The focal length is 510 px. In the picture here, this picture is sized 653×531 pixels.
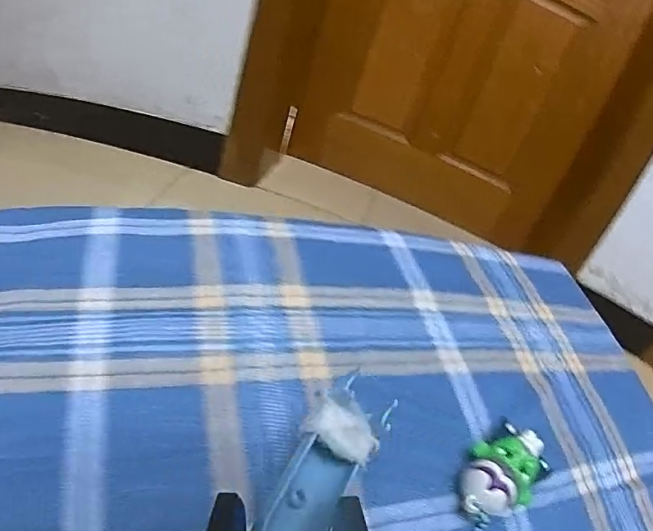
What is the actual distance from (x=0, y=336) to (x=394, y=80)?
1333 millimetres

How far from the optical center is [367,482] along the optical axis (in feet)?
0.517

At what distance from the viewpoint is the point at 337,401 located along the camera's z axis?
0.132 m

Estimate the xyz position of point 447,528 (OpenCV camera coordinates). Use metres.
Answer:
(0.043, 0.087, 0.152)

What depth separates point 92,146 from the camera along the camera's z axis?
4.493 ft

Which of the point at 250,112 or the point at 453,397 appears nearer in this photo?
the point at 453,397

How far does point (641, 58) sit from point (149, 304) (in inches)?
51.94

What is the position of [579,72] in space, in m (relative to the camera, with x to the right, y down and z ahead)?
(0.661, -0.545, 1.156)

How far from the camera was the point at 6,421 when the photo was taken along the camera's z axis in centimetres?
13.5

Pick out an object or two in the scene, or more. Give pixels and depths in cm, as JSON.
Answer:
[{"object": "gripped blue hook", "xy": [301, 528], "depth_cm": 10.6}]

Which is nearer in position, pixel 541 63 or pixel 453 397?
pixel 453 397

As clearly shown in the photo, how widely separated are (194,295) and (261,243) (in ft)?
0.163

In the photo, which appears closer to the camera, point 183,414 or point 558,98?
point 183,414

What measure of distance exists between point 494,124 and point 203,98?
0.775 m

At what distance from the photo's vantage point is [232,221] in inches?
9.77

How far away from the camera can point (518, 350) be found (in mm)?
240

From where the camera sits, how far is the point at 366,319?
0.221 m

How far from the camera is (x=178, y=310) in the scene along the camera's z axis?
0.634 feet
